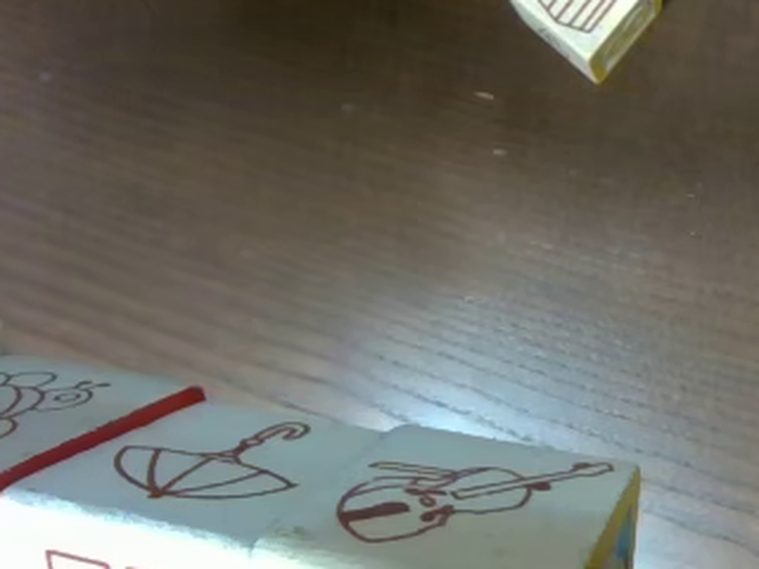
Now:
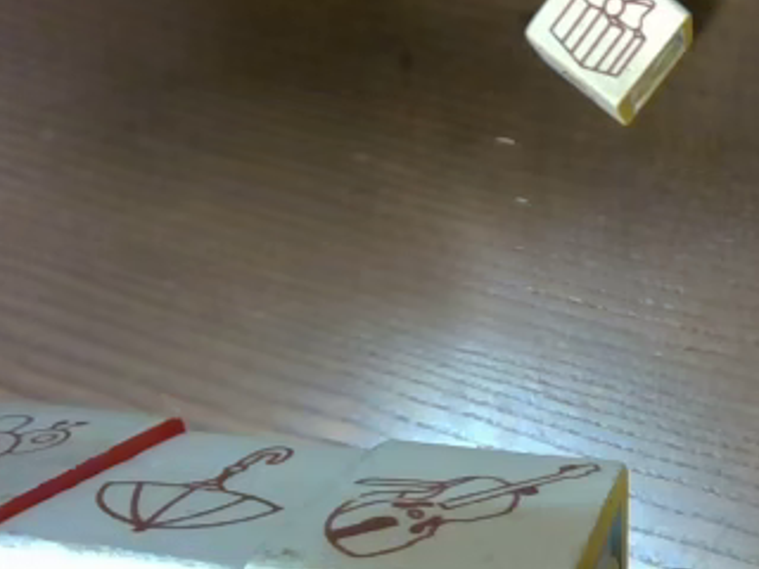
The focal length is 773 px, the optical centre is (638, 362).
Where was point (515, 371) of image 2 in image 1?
[488, 313]
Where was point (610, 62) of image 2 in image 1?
[583, 19]
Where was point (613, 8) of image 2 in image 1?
out of view
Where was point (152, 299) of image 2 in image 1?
[142, 238]
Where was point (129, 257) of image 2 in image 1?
[121, 196]
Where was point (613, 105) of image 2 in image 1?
[585, 61]
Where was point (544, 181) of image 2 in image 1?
[520, 135]
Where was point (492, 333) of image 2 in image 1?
[467, 277]
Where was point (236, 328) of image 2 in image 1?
[222, 267]
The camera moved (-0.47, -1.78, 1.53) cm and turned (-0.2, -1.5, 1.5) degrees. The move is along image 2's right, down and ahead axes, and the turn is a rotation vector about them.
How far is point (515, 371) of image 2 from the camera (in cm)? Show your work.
Same point in image 1: (488, 313)
Lens distortion: small
With the camera's turn undone = (488, 313) rotated by (0.2, 1.5, -1.5) degrees = (508, 314)
Disparity in y = 314 - 371 = -57 px
Pixels from centre = 314 - 362 = -48 px
Depth = (focal length × move down - pixels from centre × move ahead) / disparity = (773 × (-1.78) - (-48) × 1.53) / (-57) = (-1375.94 - (-73.44)) / (-57) = -1302.5 / (-57) = 22.9 cm
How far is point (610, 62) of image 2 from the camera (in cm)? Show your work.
Same point in image 1: (583, 19)
Lens distortion: small
With the camera's turn undone = (583, 19) rotated by (0.2, 1.5, -1.5) degrees = (594, 18)
Disparity in y = 18 - 62 = -44 px
Pixels from centre = 18 - 362 = -344 px
Depth = (focal length × move down - pixels from centre × move ahead) / disparity = (773 × (-1.78) - (-344) × 1.53) / (-44) = (-1375.94 - (-526.32)) / (-44) = -849.62 / (-44) = 19.3 cm
